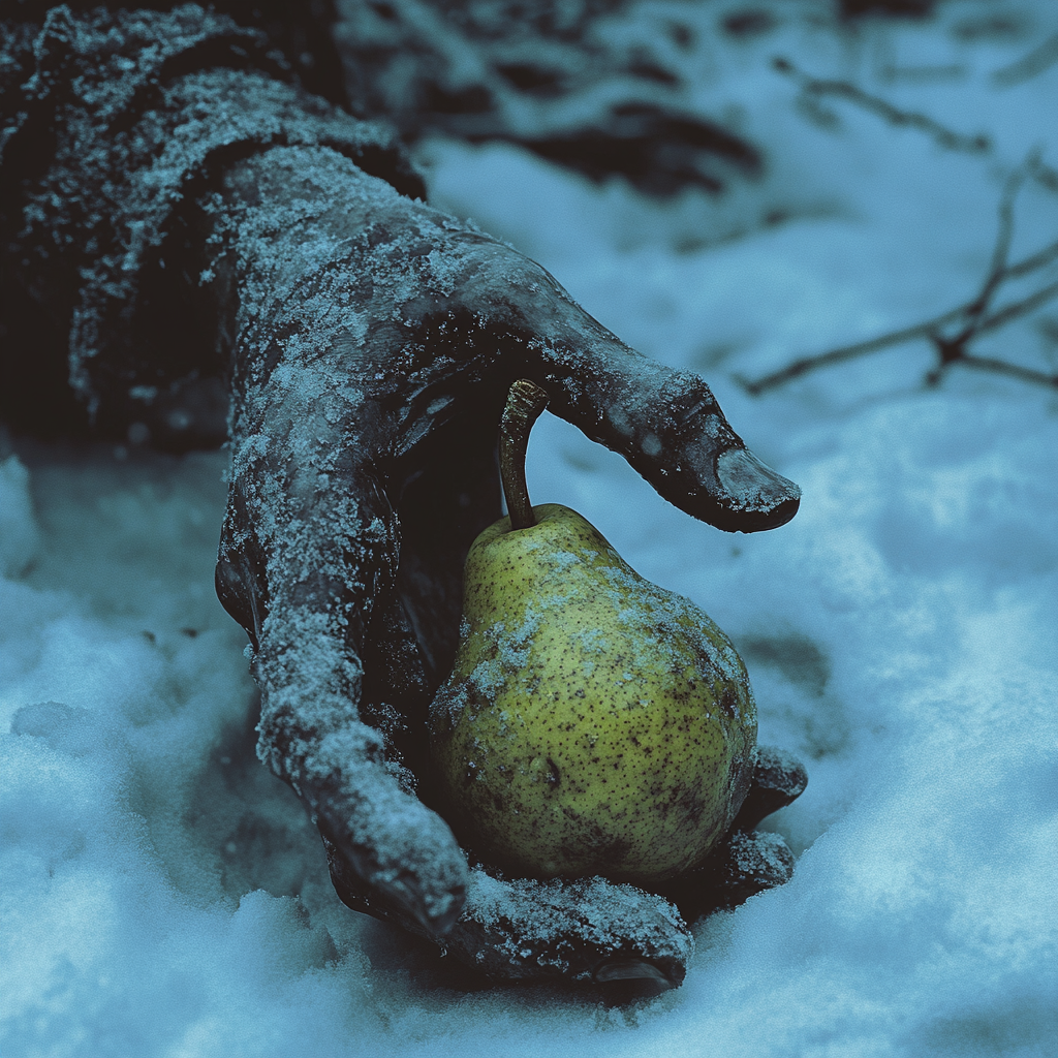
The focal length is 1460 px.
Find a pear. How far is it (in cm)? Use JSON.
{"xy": [583, 702], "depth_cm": 30.8}
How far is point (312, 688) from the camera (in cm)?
28.8
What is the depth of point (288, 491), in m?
0.318
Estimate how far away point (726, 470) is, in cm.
32.6
